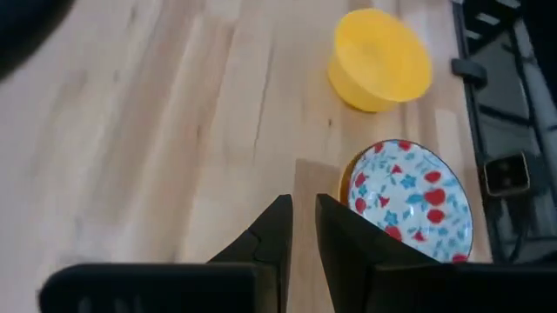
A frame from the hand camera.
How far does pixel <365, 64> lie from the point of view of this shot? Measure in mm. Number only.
345
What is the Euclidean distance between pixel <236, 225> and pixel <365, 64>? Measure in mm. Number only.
247
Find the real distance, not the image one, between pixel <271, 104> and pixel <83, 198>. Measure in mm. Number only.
185
